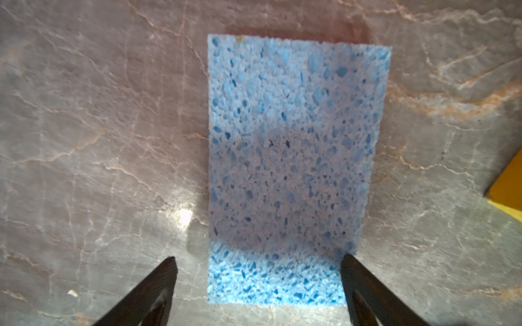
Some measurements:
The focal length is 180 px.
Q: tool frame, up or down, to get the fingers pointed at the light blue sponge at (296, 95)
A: up
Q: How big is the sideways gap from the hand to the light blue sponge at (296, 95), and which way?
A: right by 1.7 centimetres
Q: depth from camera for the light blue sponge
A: 7.9 centimetres
